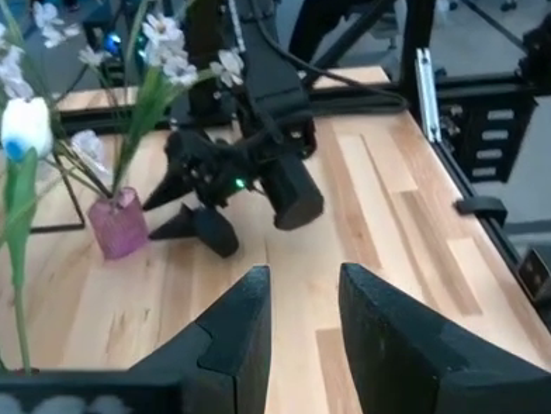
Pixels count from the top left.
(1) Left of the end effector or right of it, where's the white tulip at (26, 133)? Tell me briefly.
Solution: The lateral correction needed for the white tulip at (26, 133) is to the left.
